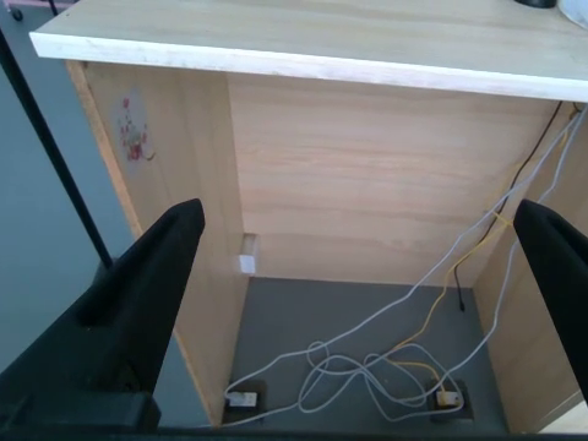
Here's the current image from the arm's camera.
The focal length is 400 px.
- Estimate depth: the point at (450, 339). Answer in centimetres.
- 121 cm
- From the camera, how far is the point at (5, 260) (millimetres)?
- 1380 mm
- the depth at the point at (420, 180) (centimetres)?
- 105 cm
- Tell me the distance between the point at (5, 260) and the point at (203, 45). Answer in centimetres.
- 137 cm
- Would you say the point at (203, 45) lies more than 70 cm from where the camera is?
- no
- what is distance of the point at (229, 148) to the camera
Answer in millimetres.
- 945 mm
